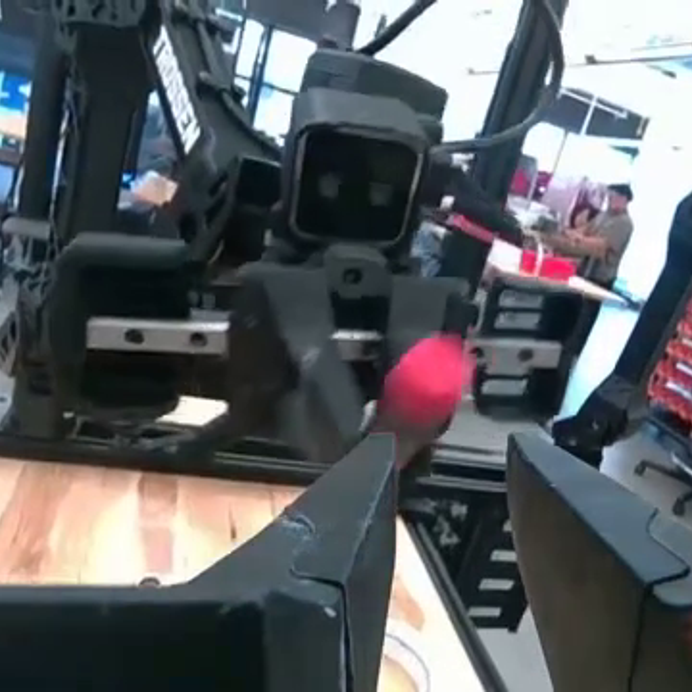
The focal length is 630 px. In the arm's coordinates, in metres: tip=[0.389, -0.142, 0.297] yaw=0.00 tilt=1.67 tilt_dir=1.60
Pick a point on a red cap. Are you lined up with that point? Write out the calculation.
Red cap: at (427, 377)
Going straight down, the gripper lands: below the picture
Error right in the picture ≈ -0.008 m
Error up in the picture ≈ 0.014 m
Picture right, in the arm's axes = (cos(yaw), sin(yaw)) = (cos(0.00), sin(0.00)) = (1.000, 0.000)
Picture up, in the arm's axes = (-sin(yaw), cos(yaw)) = (0.000, 1.000)
Move = error right × picture right + error up × picture up = -0.008 × (1.000, 0.000) + 0.014 × (0.000, 1.000) = (-0.008, 0.014) m
Goal = tip + move = (0.389, -0.142) + (-0.008, 0.014) = (0.381, -0.128) m
Length of the move = √((-0.008)² + 0.014²) = 0.016 m
Lined up (within 0.02 m)? 0.016 < 0.02, so yes
